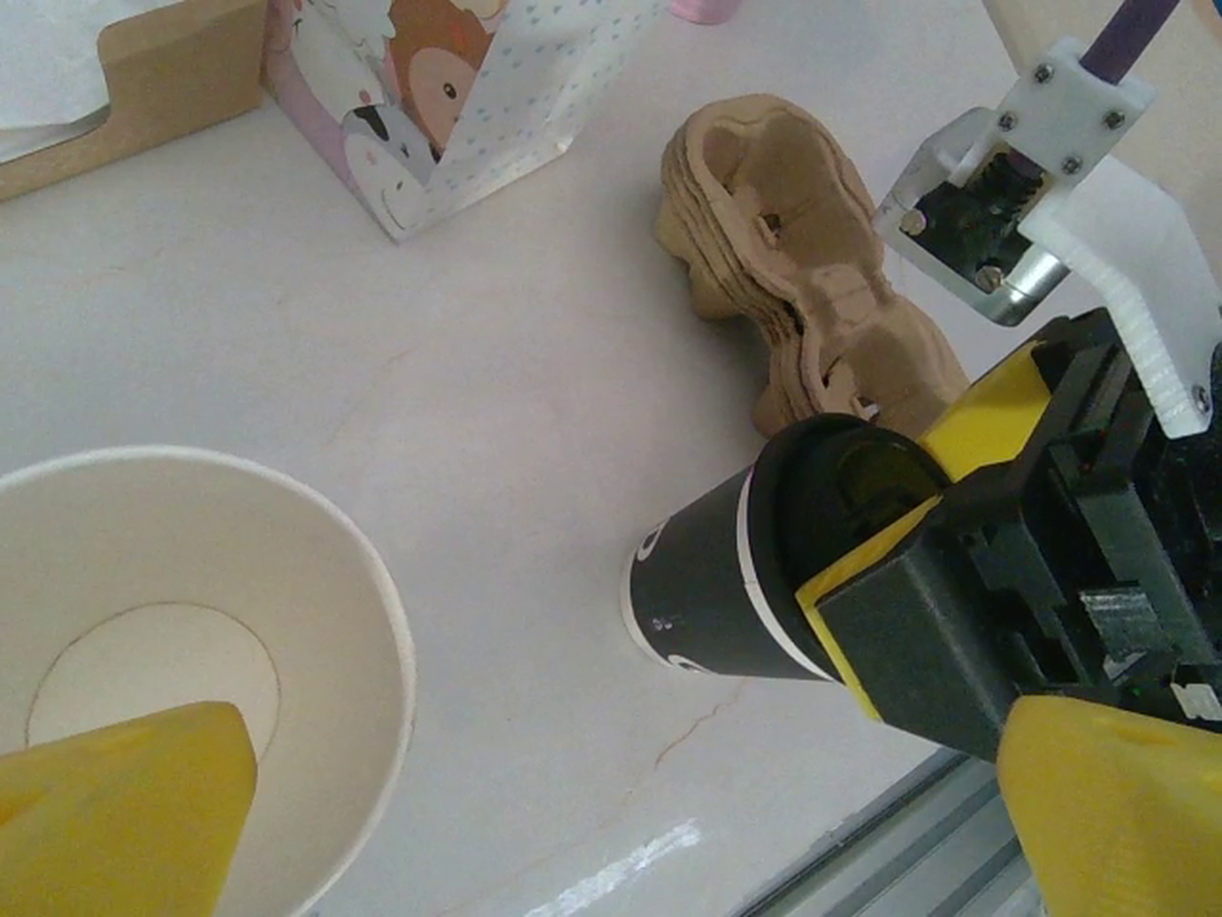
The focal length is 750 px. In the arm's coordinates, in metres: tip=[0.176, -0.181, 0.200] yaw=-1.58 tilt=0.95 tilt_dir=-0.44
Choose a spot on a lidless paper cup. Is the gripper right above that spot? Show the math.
Lidless paper cup: at (170, 631)
Where the gripper would land: (337, 754)
Error right in the image ≈ -0.055 m
Error up in the image ≈ 0.032 m
Image right, in the arm's axes = (cos(yaw), sin(yaw)) = (cos(-1.58), sin(-1.58)) = (-0.009, -1.000)
Image up, in the arm's axes = (-sin(yaw), cos(yaw)) = (1.000, -0.009)
Move = error right · image right + error up · image up = -0.055 · (-0.009, -1.000) + 0.032 · (1.000, -0.009) = (0.032, 0.055) m
Goal = tip + move = (0.176, -0.181) + (0.032, 0.055) = (0.208, -0.126) m
Length of the move = √(0.032² + 0.055²) = 0.064 m
Lined up (within 0.02 m)? 0.064 ≥ 0.02, so no
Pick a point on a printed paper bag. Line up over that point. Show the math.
Printed paper bag: at (459, 96)
Where the gripper would land: (337, 754)
Error right in the image ≈ -0.003 m
Error up in the image ≈ 0.199 m
Image right, in the arm's axes = (cos(yaw), sin(yaw)) = (cos(-1.58), sin(-1.58)) = (-0.009, -1.000)
Image up, in the arm's axes = (-sin(yaw), cos(yaw)) = (1.000, -0.009)
Move = error right · image right + error up · image up = -0.003 · (-0.009, -1.000) + 0.199 · (1.000, -0.009) = (0.199, 0.001) m
Goal = tip + move = (0.176, -0.181) + (0.199, 0.001) = (0.375, -0.180) m
Length of the move = √(0.199² + 0.001²) = 0.199 m
Lined up to begin with (within 0.02 m)? 0.199 ≥ 0.02, so no
